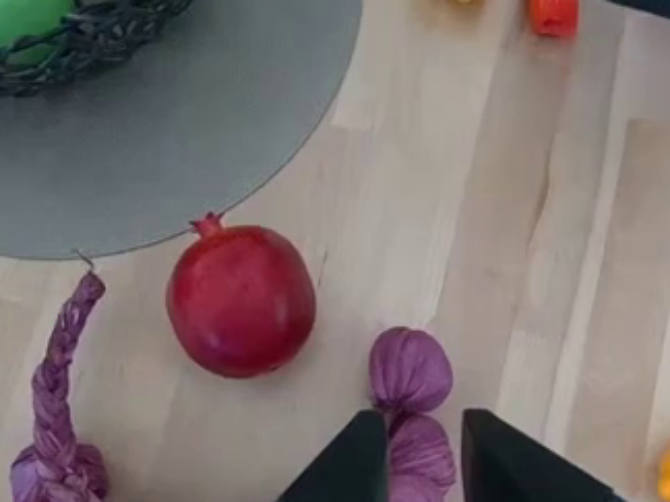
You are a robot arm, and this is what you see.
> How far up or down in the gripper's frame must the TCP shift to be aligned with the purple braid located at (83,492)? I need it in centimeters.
Move the gripper 13.7 cm down.
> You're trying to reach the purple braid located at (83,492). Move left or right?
The answer is left.
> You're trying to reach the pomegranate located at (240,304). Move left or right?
The answer is left.
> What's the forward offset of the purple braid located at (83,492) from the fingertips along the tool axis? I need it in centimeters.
19.0 cm from the fingertips.
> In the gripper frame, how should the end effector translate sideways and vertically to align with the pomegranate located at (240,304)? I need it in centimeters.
It's 7.2 cm left and 4.7 cm down.
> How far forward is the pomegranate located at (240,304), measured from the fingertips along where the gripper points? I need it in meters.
0.223 m from the fingertips.
